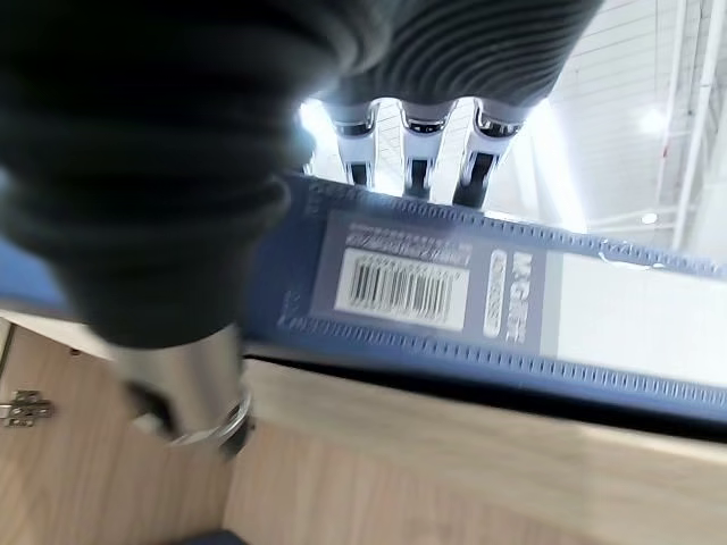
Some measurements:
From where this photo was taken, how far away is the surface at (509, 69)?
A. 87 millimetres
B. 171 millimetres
A
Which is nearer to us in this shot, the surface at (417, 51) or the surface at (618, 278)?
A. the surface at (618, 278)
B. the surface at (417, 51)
B
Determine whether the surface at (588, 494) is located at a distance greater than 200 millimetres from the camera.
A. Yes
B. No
B
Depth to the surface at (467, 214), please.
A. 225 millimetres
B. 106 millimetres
B
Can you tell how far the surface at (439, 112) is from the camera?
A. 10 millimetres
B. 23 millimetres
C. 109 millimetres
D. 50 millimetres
C
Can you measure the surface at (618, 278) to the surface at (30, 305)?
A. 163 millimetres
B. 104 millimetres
A
